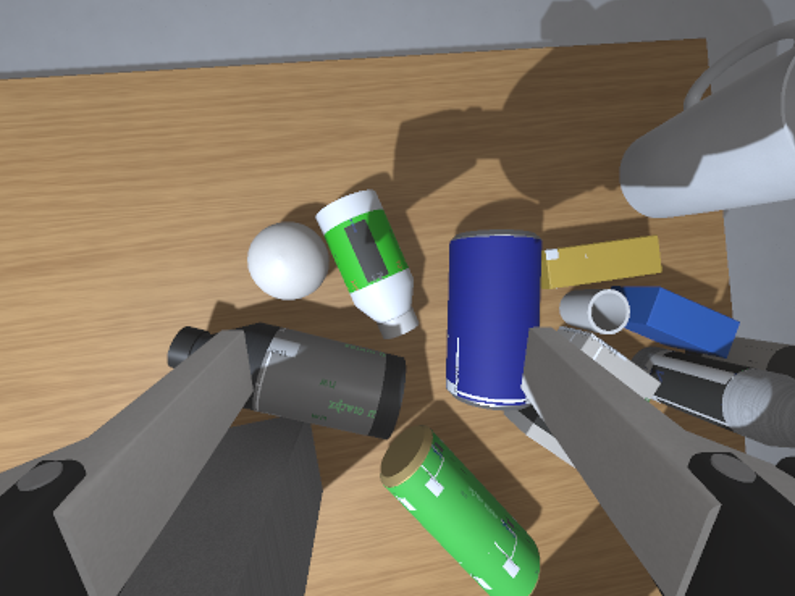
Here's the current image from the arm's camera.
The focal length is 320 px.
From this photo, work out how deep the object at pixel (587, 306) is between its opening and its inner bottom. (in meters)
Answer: 0.03m
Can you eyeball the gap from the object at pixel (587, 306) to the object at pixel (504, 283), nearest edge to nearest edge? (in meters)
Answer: 0.04m
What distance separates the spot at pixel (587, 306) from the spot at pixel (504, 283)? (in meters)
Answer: 0.09m
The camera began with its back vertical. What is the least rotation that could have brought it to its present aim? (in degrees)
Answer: 83°
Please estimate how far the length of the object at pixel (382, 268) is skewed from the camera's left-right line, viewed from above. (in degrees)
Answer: 66°
